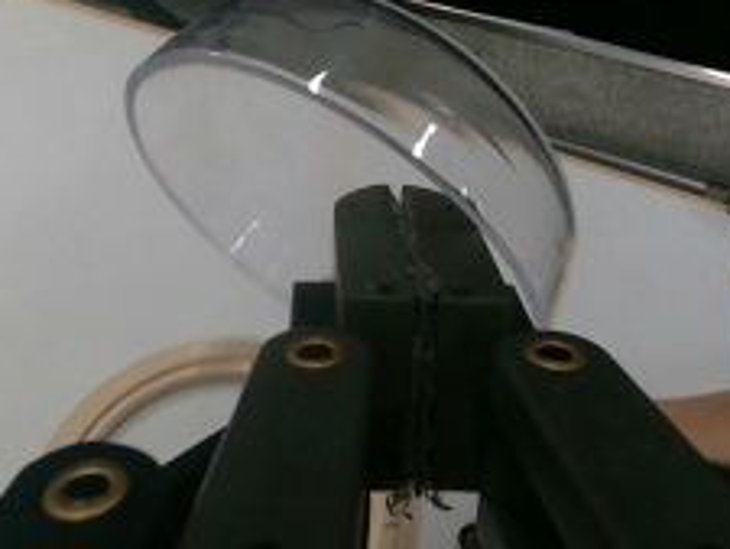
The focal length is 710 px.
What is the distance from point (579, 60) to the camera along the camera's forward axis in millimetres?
1455

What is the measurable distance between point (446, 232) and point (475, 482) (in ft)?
0.122

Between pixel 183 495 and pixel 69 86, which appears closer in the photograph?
pixel 183 495

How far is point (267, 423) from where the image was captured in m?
0.067

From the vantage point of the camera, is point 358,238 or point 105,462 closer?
point 105,462

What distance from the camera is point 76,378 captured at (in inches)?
10.06

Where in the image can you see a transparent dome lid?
(309, 131)

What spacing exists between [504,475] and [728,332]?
0.831 ft

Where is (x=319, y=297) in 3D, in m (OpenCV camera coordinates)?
(-0.006, 0.003, 0.100)

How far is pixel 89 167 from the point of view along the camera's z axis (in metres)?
0.315

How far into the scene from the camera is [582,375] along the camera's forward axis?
7.4cm

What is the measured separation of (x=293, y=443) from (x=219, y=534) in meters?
0.012

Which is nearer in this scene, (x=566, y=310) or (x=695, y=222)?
(x=566, y=310)

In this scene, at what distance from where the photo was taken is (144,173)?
1.032ft

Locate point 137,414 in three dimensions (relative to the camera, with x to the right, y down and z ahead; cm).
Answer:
(-5.2, 3.2, 15.9)

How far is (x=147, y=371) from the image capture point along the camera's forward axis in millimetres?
158

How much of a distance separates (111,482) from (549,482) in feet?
0.129

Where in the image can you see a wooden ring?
(163,388)

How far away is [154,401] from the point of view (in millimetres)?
160
